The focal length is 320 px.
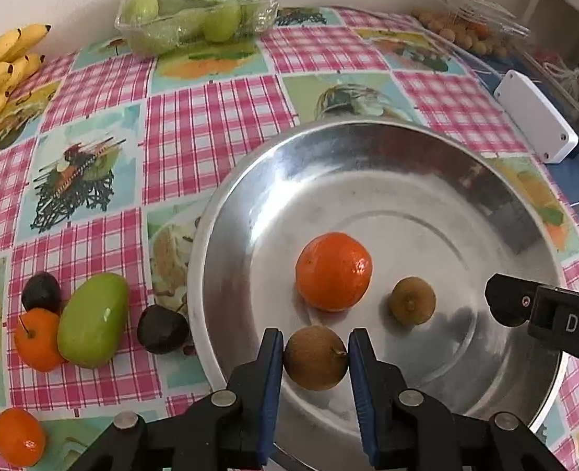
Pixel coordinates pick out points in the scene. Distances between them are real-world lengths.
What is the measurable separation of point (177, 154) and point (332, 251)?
0.471ft

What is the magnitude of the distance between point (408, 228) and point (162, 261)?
158 mm

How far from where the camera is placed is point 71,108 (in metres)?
0.252

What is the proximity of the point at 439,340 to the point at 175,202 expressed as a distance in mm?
188

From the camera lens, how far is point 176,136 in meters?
0.232

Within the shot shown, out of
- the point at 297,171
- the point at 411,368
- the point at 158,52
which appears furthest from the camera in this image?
the point at 158,52

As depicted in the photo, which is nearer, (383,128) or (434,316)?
(434,316)

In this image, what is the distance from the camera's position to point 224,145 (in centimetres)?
23.1

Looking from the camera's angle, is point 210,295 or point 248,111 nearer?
point 210,295

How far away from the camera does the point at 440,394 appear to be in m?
0.151

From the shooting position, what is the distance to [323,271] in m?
0.151

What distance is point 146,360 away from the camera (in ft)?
0.505

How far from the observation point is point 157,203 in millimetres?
203

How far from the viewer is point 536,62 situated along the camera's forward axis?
15.64 inches

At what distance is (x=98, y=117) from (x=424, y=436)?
31.9cm

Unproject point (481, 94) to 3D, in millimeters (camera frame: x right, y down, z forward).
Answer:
(220, -171, 302)

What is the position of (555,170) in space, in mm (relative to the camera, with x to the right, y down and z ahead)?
(285, -78, 255)

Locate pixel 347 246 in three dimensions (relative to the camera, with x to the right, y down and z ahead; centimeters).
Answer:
(2.8, 0.5, 15.5)

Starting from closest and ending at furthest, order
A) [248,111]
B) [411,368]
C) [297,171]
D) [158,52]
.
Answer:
1. [411,368]
2. [297,171]
3. [248,111]
4. [158,52]

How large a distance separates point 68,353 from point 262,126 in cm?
20.5

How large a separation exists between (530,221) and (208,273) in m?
0.212

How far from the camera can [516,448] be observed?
47mm

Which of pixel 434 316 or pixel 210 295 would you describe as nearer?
pixel 210 295
